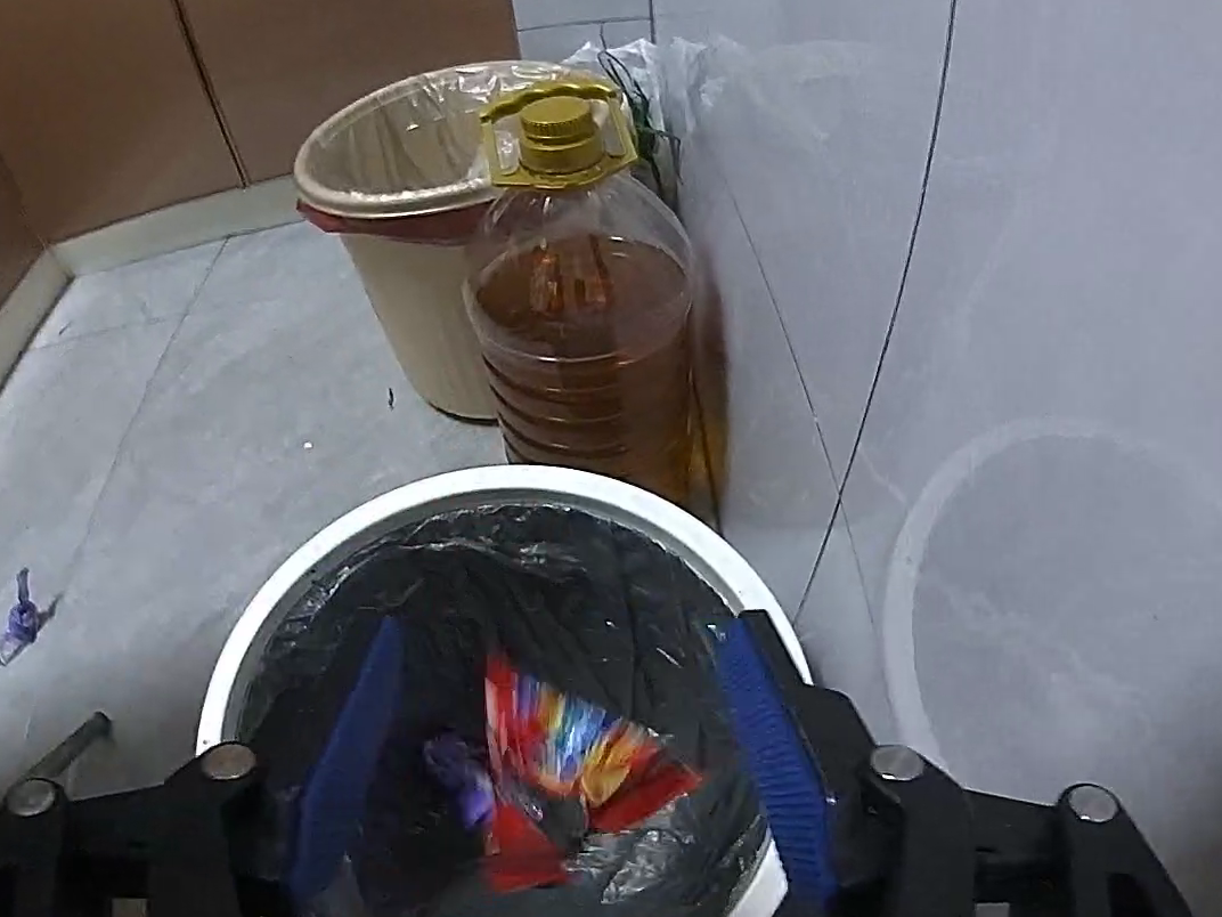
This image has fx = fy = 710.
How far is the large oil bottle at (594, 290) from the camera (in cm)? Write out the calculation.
Actual size ~ 15.0 cm
Edges: (466, 293), (692, 289)
Size in pixels = sqrt((692 - 466)**2 + (293 - 289)**2) = 226 px
Distance = focal length * actual size / size in pixels = 710 * 15.0 / 226 = 47.1 cm
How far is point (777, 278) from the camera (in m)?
0.31
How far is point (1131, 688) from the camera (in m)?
0.08
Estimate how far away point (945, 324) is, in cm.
14.6
